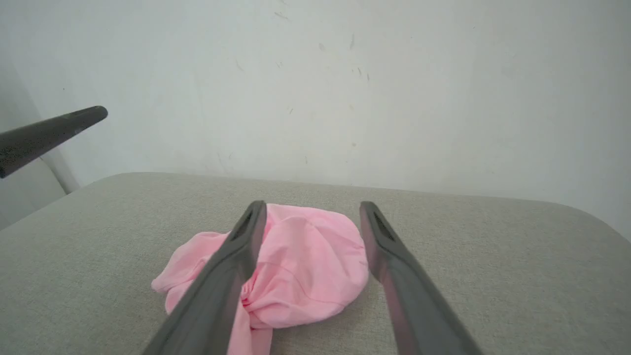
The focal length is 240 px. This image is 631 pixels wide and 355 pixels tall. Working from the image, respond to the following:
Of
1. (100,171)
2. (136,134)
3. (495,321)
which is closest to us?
(495,321)

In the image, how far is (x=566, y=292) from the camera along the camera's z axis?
0.798ft

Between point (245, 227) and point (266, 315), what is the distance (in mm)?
149

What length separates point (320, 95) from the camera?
55.0cm

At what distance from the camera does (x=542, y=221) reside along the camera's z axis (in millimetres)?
353

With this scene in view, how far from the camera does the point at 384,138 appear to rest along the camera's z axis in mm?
559

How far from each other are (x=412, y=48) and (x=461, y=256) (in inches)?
15.01

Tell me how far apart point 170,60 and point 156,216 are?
0.42 meters

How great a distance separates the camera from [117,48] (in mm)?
618

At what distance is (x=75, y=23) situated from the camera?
612mm

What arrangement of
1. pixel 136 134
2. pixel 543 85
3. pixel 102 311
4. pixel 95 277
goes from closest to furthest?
pixel 102 311 → pixel 95 277 → pixel 543 85 → pixel 136 134

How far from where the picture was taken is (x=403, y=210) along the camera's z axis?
385 mm

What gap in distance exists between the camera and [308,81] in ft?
1.77

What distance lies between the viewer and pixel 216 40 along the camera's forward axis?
54.8 centimetres

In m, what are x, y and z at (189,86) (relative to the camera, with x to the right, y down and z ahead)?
(-0.317, -0.231, 0.621)

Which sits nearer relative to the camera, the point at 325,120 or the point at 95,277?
the point at 95,277

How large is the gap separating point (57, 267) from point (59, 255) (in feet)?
0.09

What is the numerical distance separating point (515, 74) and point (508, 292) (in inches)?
15.84

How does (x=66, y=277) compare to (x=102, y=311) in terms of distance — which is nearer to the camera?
(x=102, y=311)

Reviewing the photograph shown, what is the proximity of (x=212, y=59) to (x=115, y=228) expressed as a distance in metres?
0.42

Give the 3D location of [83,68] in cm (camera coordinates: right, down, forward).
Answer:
(-66.6, -31.2, 67.6)

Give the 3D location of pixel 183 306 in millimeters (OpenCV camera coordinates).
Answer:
(-33, 33, 61)

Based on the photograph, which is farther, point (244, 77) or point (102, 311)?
point (244, 77)
